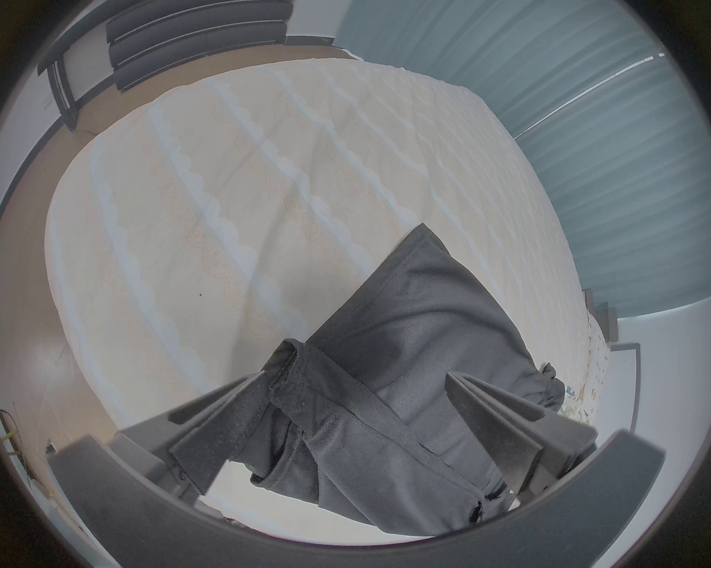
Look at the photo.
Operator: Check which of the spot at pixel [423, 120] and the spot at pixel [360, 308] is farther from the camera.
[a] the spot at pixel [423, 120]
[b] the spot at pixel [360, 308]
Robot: a
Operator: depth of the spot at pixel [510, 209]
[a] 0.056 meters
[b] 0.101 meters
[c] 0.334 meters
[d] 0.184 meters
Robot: c
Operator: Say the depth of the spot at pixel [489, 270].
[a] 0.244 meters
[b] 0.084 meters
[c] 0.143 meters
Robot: a
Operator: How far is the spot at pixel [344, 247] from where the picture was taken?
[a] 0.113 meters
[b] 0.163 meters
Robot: b
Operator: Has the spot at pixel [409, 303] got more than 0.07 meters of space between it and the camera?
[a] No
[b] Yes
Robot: b
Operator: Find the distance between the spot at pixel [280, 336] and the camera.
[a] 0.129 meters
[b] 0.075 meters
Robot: a
